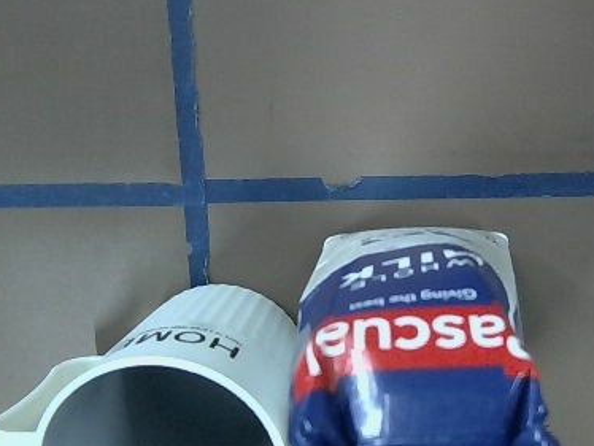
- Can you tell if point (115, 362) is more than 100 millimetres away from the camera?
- yes
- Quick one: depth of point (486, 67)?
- 291 millimetres
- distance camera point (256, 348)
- 264 millimetres
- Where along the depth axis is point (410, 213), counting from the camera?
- 306 millimetres
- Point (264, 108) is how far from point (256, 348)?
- 100 millimetres
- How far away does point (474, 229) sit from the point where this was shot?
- 303 millimetres
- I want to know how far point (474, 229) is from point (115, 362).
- 154 millimetres
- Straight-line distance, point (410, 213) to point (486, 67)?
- 65 millimetres
